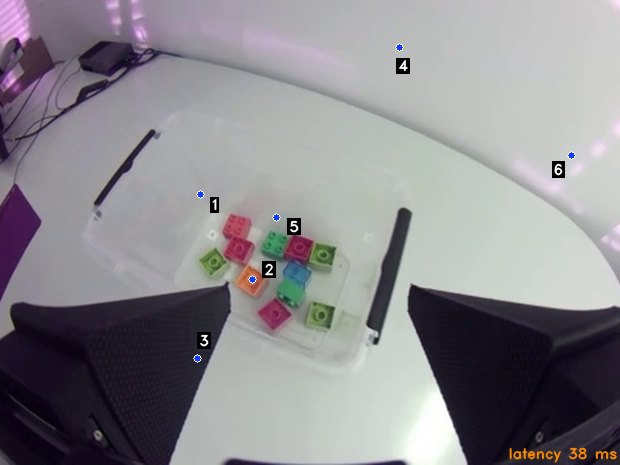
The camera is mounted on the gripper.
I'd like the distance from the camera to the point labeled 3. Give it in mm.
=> 80 millimeters.
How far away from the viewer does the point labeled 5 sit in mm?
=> 388 millimeters.
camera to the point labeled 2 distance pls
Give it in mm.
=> 374 millimeters.
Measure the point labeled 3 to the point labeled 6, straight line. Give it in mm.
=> 624 millimeters.
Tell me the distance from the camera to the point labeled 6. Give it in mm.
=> 372 millimeters.
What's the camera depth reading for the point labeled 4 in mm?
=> 416 millimeters.
